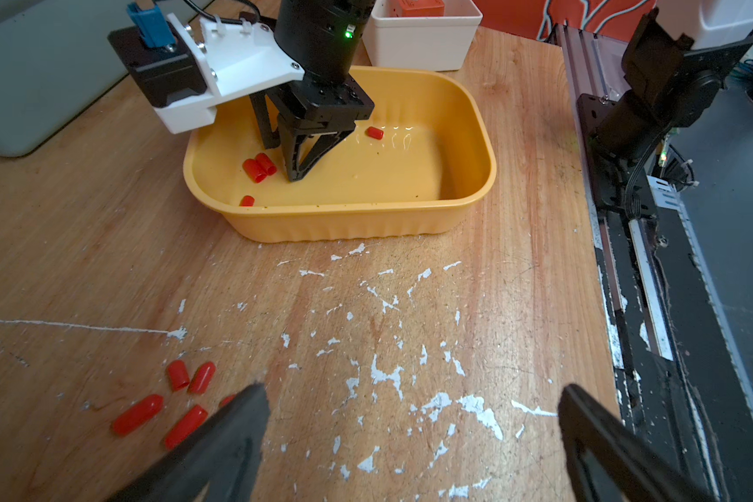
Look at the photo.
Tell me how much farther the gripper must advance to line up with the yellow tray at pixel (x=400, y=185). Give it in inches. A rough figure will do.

roughly 9 inches

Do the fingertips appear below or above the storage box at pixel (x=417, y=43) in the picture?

below

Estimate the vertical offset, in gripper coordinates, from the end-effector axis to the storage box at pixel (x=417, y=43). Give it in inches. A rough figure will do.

up by 5 inches

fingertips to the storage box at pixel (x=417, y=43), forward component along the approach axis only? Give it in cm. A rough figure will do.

roughly 38 centimeters

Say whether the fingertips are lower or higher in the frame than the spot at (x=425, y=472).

higher

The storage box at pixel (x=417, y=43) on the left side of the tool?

no

